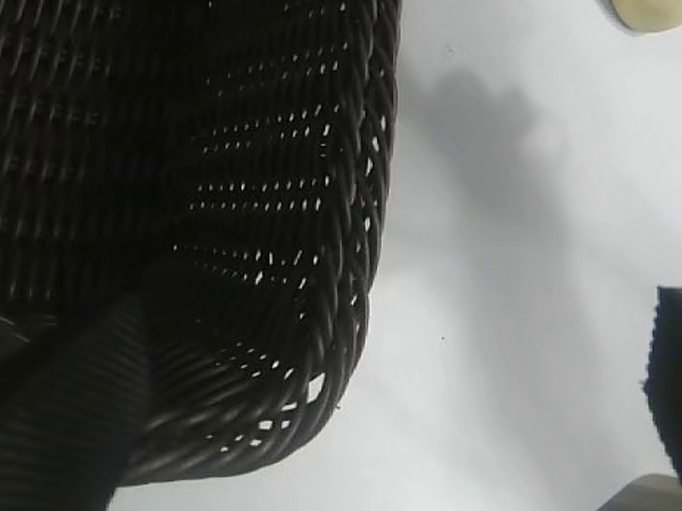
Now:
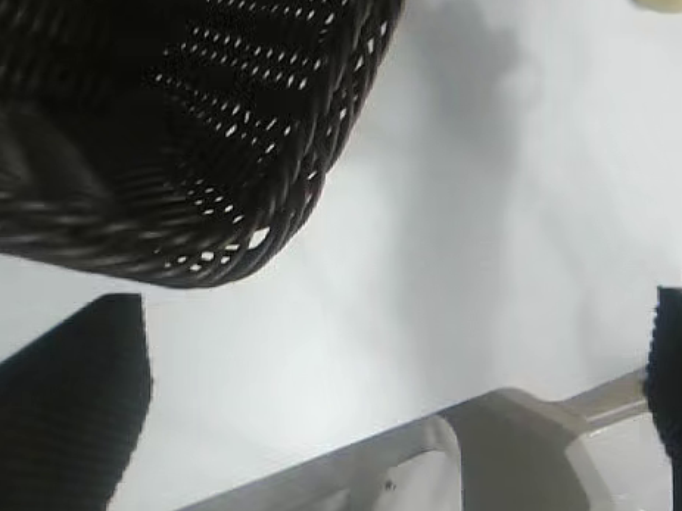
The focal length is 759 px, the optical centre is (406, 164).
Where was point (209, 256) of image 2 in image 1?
[268, 425]
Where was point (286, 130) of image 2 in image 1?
[314, 259]
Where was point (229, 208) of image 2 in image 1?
[275, 364]
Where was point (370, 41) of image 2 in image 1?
[373, 140]
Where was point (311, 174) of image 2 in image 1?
[353, 298]
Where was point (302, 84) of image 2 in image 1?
[317, 206]
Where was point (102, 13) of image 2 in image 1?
[100, 200]
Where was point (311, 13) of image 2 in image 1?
[307, 131]
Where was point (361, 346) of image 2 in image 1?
[466, 469]
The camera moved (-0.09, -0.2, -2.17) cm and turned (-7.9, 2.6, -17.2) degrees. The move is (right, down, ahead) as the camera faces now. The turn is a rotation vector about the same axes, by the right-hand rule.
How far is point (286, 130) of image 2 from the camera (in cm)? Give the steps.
Same point in image 1: (314, 259)
Lens distortion: small
Corrected for the turn = (314, 259) rotated by (7.9, -2.6, 17.2) degrees = (271, 119)
Shift in x = 271 - 286 = -15 px
Pixels from centre = 271 - 406 = -135 px
Depth = (focal length * move right - pixels from centre * move ahead) / shift = (759 * (-0.09) - (-135) * (-2.17)) / (-15) = (-68.31 - 292.95) / (-15) = -361.26 / (-15) = 24.1 cm
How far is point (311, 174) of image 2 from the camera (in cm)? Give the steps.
Same point in image 1: (353, 298)
Lens distortion: small
Corrected for the turn = (353, 298) rotated by (7.9, -2.6, 17.2) degrees = (298, 167)
Shift in x = 298 - 311 = -13 px
Pixels from centre = 298 - 406 = -108 px
Depth = (focal length * move right - pixels from centre * move ahead) / shift = (759 * (-0.09) - (-108) * (-2.17)) / (-13) = (-68.31 - 234.36) / (-13) = -302.67 / (-13) = 23.3 cm
